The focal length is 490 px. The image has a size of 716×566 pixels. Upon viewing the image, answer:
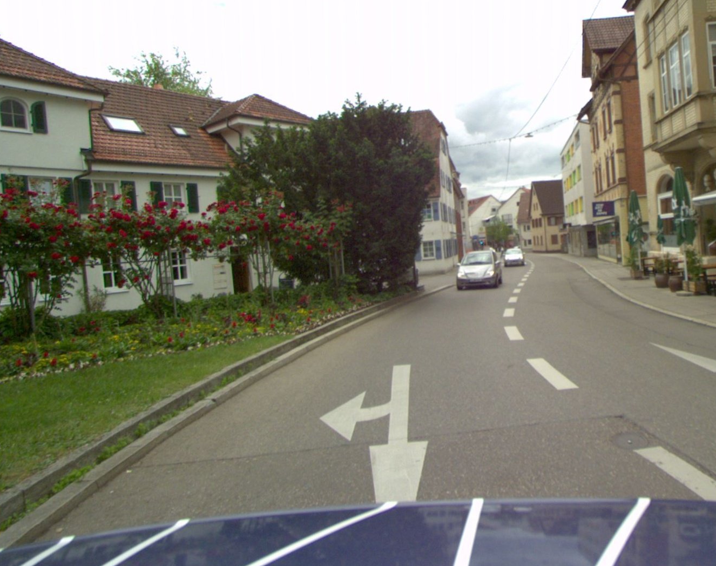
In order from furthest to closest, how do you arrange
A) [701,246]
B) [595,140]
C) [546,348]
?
1. [595,140]
2. [701,246]
3. [546,348]

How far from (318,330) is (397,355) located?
7.74ft

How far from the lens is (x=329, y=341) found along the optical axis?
10041 millimetres

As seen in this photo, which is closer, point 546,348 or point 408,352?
point 546,348

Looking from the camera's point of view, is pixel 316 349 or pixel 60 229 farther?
pixel 60 229

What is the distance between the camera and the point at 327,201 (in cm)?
1484

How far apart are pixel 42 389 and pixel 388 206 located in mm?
9237

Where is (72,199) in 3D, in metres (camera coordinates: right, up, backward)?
(-8.94, 2.83, -18.83)

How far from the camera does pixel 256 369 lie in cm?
763

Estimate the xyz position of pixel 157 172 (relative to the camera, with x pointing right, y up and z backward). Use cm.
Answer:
(-696, 413, -2021)

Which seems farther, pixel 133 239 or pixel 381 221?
pixel 381 221

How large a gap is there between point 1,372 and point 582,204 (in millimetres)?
45479

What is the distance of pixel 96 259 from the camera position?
11.0 meters

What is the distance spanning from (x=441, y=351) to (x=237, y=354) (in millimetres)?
3178

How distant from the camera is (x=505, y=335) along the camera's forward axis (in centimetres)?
923

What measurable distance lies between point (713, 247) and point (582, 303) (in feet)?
16.1

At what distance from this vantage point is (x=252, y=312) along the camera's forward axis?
451 inches

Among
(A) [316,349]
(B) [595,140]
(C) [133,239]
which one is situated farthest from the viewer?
(B) [595,140]

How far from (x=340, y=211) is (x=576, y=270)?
1902 cm

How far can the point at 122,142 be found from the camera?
21060 millimetres

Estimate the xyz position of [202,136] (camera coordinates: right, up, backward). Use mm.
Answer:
(-6518, 6557, -23827)

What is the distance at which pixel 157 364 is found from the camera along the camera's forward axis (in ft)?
25.6

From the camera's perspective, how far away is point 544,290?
58.2 ft
